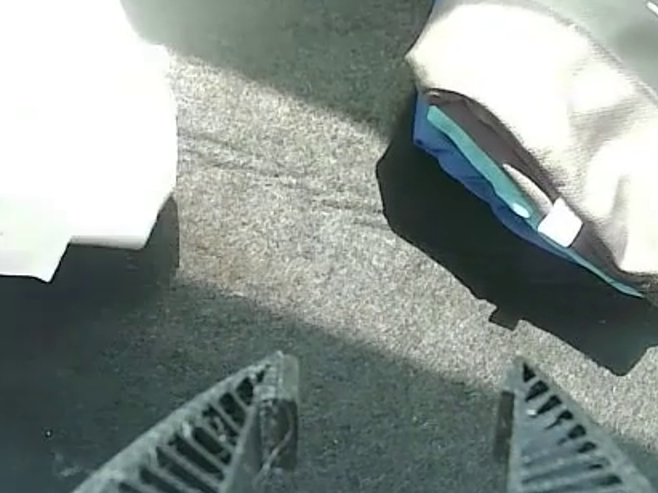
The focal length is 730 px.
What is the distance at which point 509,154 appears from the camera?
0.277 metres

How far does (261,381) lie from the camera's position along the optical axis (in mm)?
127

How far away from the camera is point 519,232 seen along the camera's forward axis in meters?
0.327

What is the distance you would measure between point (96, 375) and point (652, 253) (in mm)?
223

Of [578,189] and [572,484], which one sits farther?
[578,189]

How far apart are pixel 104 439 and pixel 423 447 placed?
0.132 meters

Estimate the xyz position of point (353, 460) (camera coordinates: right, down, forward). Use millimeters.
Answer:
(10, 90, 303)

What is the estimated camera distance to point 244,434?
11.2 centimetres

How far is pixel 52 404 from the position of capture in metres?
0.280

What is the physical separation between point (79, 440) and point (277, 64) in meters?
0.180

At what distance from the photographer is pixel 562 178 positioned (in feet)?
0.890

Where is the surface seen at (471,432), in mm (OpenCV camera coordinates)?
(62, 81, 317)

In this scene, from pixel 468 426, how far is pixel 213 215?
143mm

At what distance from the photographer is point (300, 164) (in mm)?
322

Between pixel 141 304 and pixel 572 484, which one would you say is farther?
pixel 141 304

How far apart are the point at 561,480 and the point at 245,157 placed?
24.0cm

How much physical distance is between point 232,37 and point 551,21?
5.33 inches

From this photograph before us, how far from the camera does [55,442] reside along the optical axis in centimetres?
27.7

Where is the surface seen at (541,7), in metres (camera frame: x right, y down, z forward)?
(0.080, -0.090, 0.280)

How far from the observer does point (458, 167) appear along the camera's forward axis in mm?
316
